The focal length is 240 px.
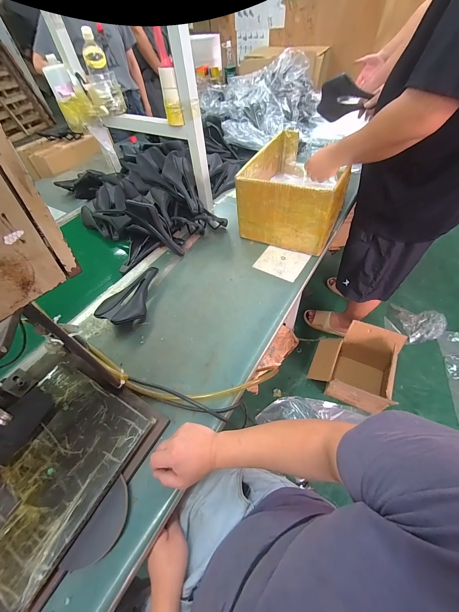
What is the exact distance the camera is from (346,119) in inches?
48.52

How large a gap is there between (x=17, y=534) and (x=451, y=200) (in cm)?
124.1

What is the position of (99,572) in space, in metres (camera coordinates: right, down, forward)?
(-0.211, 0.432, 0.392)

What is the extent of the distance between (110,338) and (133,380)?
0.578ft

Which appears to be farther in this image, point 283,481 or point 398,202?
point 398,202

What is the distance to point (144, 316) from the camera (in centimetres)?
70.4

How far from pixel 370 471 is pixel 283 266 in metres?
0.636

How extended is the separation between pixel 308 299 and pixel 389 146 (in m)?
1.071

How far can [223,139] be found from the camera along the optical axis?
48.78 inches

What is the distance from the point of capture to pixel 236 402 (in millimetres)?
552

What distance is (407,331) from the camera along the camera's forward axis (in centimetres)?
141.8

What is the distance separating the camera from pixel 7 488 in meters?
0.436

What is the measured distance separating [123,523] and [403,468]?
476 millimetres

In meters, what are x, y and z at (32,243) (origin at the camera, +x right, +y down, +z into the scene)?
(-0.200, -0.063, 0.246)

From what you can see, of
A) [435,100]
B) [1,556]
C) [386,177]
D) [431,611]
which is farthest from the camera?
[386,177]

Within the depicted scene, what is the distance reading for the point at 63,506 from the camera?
42.0 centimetres

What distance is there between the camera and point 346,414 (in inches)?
46.36

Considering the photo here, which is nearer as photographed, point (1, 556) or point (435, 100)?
point (1, 556)

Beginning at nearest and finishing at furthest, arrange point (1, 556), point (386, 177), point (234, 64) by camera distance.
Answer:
point (1, 556) → point (386, 177) → point (234, 64)

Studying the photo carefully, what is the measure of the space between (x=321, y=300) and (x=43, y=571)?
153.7 centimetres

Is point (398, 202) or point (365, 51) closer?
point (398, 202)

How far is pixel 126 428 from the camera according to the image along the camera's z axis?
490 millimetres

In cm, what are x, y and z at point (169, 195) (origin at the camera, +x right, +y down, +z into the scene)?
(-22.8, -42.3, 92.5)
